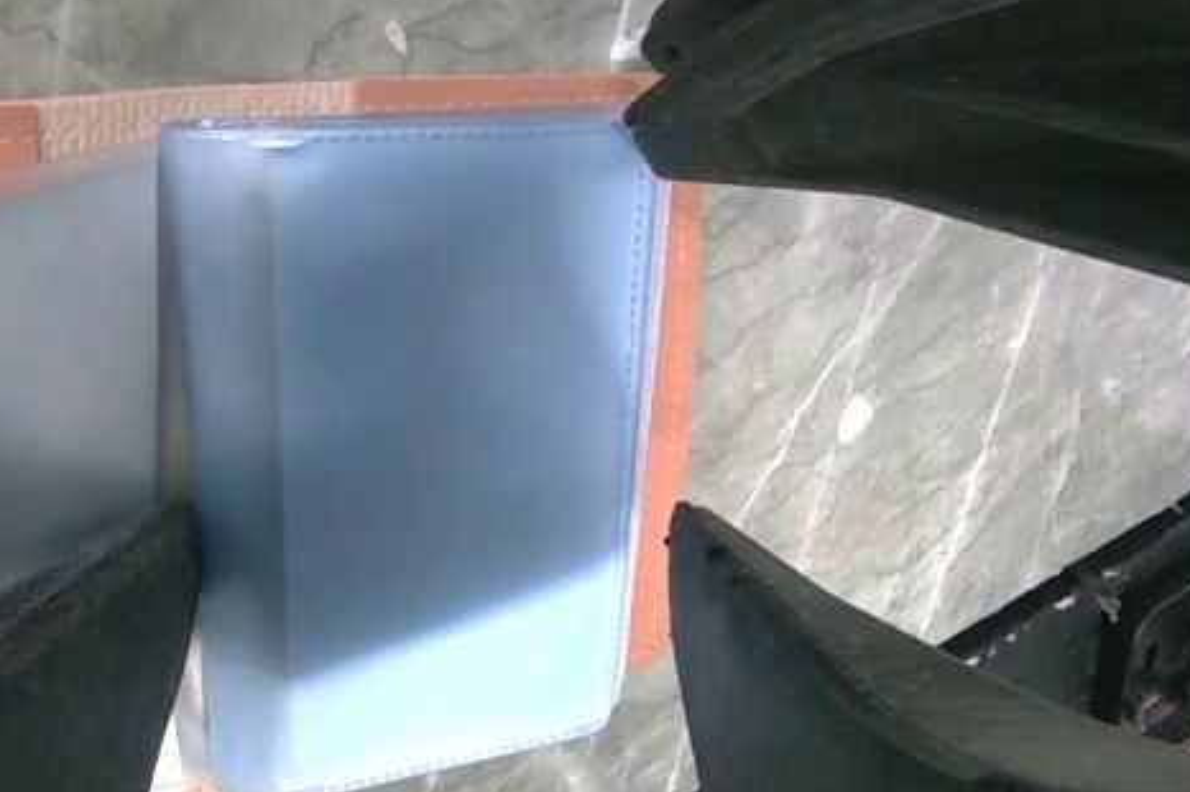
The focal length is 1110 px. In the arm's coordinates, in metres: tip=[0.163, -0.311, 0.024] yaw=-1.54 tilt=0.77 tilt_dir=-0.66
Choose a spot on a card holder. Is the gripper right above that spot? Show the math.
Card holder: at (417, 272)
Where the gripper would land: (416, 522)
Error right in the picture ≈ 0.000 m
Error up in the picture ≈ 0.034 m
Picture right, in the arm's axes = (cos(yaw), sin(yaw)) = (cos(-1.54), sin(-1.54)) = (0.031, -1.000)
Picture up, in the arm's axes = (-sin(yaw), cos(yaw)) = (1.000, 0.031)
Move = error right · picture right + error up · picture up = 0.000 · (0.031, -1.000) + 0.034 · (1.000, 0.031) = (0.034, 0.001) m
Target = tip + move = (0.163, -0.311) + (0.034, 0.001) = (0.197, -0.310) m
Length of the move = √(0.034² + 0.001²) = 0.034 m
Lined up (within 0.02 m)? 0.034 ≥ 0.02, so no
